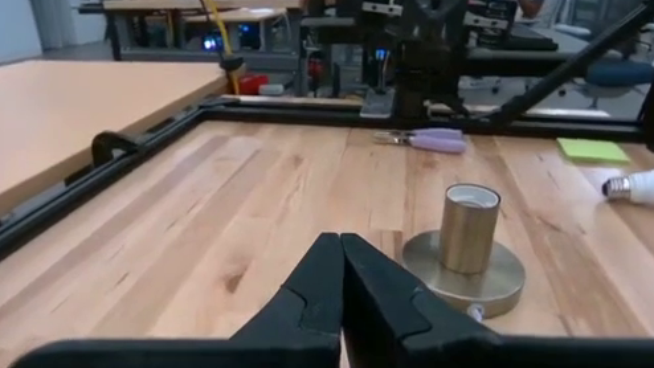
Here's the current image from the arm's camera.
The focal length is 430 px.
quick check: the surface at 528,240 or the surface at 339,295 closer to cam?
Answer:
The surface at 339,295
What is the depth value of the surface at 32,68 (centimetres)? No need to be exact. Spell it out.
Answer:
One hundred twenty centimetres
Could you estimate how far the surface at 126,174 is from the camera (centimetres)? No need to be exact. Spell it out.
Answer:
Fifty-six centimetres
